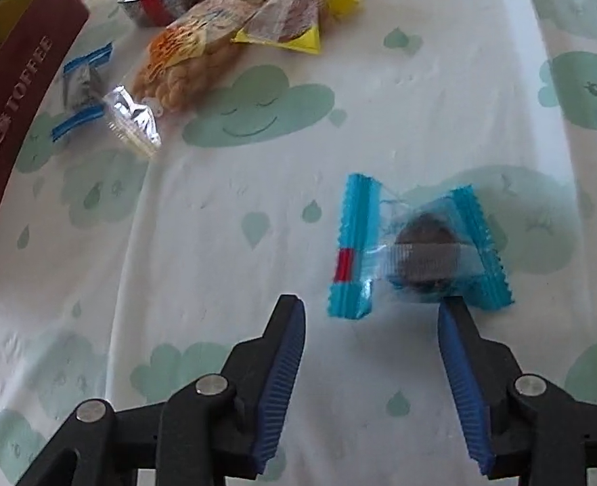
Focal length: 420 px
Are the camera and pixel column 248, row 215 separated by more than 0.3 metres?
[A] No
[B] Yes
A

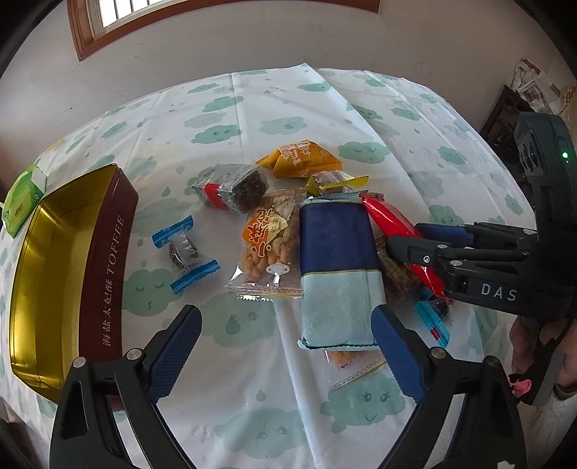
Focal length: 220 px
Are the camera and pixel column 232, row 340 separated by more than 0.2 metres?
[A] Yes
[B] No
B

